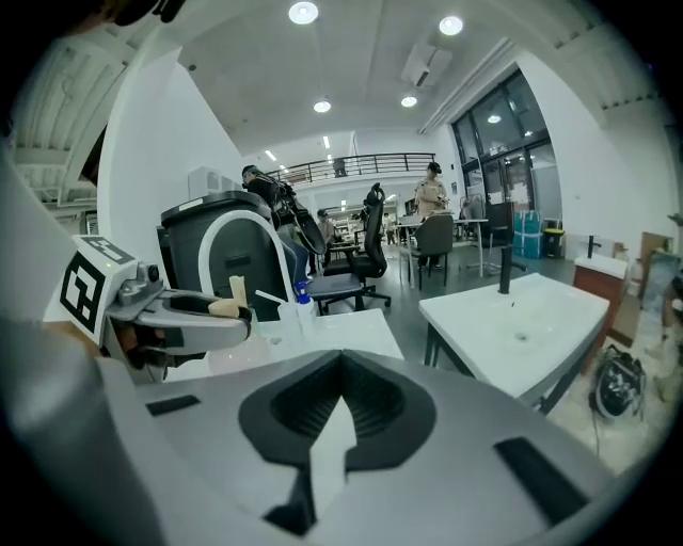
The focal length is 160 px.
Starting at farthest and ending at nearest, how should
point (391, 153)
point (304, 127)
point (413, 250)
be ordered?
1. point (391, 153)
2. point (304, 127)
3. point (413, 250)

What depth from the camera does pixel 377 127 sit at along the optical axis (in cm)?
432.0

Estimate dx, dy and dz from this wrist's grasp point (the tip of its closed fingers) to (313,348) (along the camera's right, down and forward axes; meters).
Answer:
(-0.063, 0.133, 0.260)

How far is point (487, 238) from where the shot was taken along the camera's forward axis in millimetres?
1629

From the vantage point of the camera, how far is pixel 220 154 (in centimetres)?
178.3

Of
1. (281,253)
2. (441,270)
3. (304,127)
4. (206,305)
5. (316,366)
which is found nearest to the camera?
(316,366)

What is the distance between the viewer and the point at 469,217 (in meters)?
3.848

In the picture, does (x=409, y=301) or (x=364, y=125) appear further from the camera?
(x=364, y=125)

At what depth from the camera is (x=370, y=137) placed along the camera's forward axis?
455.1 cm

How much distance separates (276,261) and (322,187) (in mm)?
5032

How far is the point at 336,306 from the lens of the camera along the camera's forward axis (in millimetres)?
1601

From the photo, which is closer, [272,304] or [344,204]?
[272,304]

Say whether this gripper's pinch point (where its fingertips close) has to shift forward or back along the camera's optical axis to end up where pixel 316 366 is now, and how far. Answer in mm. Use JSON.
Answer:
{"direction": "back", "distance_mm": 26}

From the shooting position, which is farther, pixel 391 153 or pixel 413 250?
pixel 391 153

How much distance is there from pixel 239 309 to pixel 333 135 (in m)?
6.465

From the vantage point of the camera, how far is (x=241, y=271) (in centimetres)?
64.3

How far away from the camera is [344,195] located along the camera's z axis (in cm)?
524.8

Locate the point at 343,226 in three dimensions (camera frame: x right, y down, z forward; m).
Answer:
(0.043, -1.518, 5.223)

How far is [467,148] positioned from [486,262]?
4.183 meters

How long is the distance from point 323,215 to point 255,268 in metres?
2.430

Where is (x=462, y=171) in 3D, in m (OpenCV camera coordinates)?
(3.821, -3.201, 3.869)

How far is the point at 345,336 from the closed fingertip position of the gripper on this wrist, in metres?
0.306

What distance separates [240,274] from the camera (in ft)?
2.112

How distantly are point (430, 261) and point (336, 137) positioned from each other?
5.369 metres

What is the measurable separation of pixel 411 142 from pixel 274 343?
689.1 centimetres

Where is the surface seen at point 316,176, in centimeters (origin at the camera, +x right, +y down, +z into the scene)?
(-86.8, -327.6, 498.1)

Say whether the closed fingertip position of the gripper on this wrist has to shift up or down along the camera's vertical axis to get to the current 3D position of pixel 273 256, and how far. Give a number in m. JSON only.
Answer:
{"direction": "up", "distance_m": 0.133}
